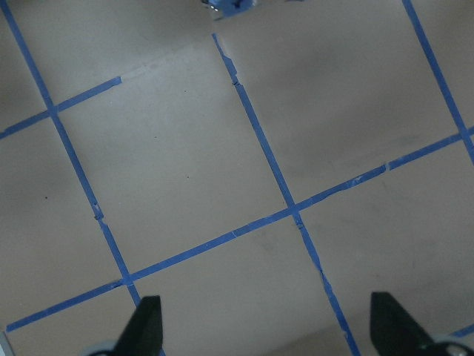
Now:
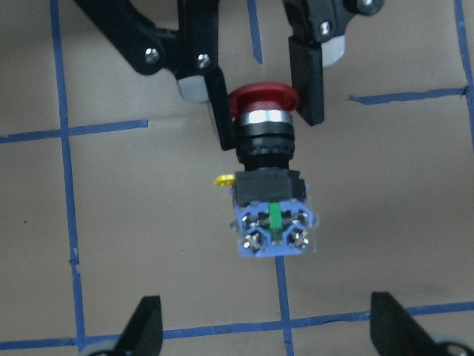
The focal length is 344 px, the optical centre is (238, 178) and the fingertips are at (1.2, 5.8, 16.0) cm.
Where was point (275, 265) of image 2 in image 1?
[269, 164]
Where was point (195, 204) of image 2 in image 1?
[185, 135]
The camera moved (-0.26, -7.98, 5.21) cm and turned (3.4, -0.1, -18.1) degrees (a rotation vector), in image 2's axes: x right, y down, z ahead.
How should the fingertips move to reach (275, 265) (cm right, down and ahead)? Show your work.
Match in image 1: (269, 164)
Lens distortion: small
With the camera's turn undone = (269, 164) rotated by (-3.4, 0.1, 18.1) degrees = (269, 195)
Parallax in y = 195 − 265 = -70 px
Pixels from centre = 195 − 178 = 17 px
Depth = (focal length × move down − pixels from centre × move ahead) / parallax = (344 × (-7.98) − 17 × 5.21) / (-70) = (-2745.12 − 88.57) / (-70) = -2833.69 / (-70) = 40.5 cm
Right of the camera = (x − centre x) × depth / focal length = (275 − 238) × 40.5 / 344 = 4.4 cm
Down from the camera = (y − centre y) × depth / focal length = (265 − 178) × 40.5 / 344 = 10.2 cm
Offset = (right, down, depth) − fingertips = (4.4, 10.2, 40.5) − (1.2, 5.8, 16.0) = (3.2, 4.4, 24.5) cm
Would the fingertips close on that exact spot? no
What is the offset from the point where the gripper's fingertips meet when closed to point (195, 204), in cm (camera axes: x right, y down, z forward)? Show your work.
Match in image 1: (185, 135)
Lens distortion: small
With the camera's turn undone = (185, 135) rotated by (-3.4, 0.1, 18.1) degrees = (199, 141)
Parallax in y = 141 − 204 = -63 px
Pixels from centre = 141 − 178 = -37 px
Depth = (focal length × move down − pixels from centre × move ahead) / parallax = (344 × (-7.98) − (-37) × 5.21) / (-63) = (-2745.12 − (-192.77)) / (-63) = -2552.35 / (-63) = 40.5 cm
Right of the camera = (x − centre x) × depth / focal length = (195 − 238) × 40.5 / 344 = -5.1 cm
Down from the camera = (y − centre y) × depth / focal length = (204 − 178) × 40.5 / 344 = 3.1 cm
Offset = (right, down, depth) − fingertips = (-5.1, 3.1, 40.5) − (1.2, 5.8, 16.0) = (-6.3, -2.7, 24.5) cm
Would the fingertips close on that exact spot? no
